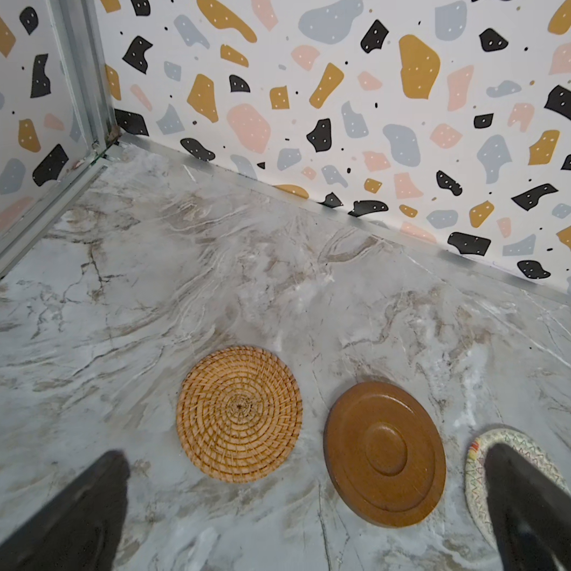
**Question:** How far apart sideways are the gripper tips and the brown disc at pixel (384,448), and in what direction? (in inches) Format: JSON Use signs: + is right.
**Answer:** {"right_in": 2.9}

**Question:** How far apart sideways are the gripper tips and the woven round at pixel (240,405), and in what direction? (in inches) Format: JSON Positive means right.
**Answer:** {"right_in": -2.0}

